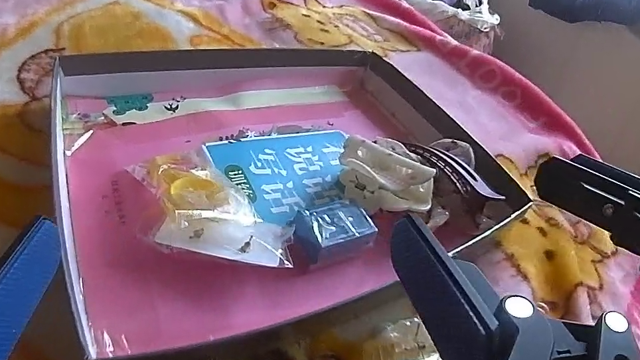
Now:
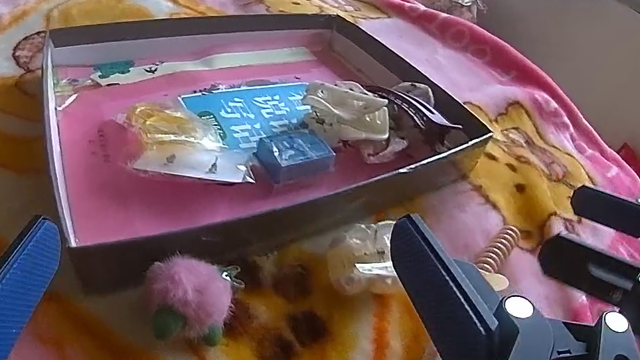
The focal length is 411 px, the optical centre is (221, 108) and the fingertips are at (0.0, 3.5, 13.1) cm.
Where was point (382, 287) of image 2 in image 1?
out of view
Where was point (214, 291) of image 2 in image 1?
out of view
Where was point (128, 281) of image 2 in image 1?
out of view
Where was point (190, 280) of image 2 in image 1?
out of view
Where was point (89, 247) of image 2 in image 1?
[110, 359]
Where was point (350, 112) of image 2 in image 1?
[395, 181]
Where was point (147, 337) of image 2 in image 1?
out of view
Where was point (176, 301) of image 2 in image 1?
out of view
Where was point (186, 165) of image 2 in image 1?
[215, 241]
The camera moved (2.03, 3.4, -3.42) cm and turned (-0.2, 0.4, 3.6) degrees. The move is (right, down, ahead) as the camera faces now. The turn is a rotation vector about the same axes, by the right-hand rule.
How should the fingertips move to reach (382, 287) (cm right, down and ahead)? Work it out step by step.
Same point in image 1: out of view, so can't triangulate
Estimated depth ≈ 18.8 cm
Right of the camera ≈ 8.4 cm
Down from the camera ≈ 9.4 cm
Offset = (right, down, depth) - fingertips = (8.4, 9.4, 18.8) - (0.0, 3.5, 13.1) = (8.4, 5.9, 5.7) cm
Is that point where the fingertips would close? no
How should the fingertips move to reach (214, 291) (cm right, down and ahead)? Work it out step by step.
Same point in image 1: out of view, so can't triangulate
Estimated depth ≈ 15.8 cm
Right of the camera ≈ -0.3 cm
Down from the camera ≈ 7.6 cm
Offset = (right, down, depth) - fingertips = (-0.3, 7.6, 15.8) - (0.0, 3.5, 13.1) = (-0.3, 4.1, 2.7) cm
Is that point where the fingertips would close? no
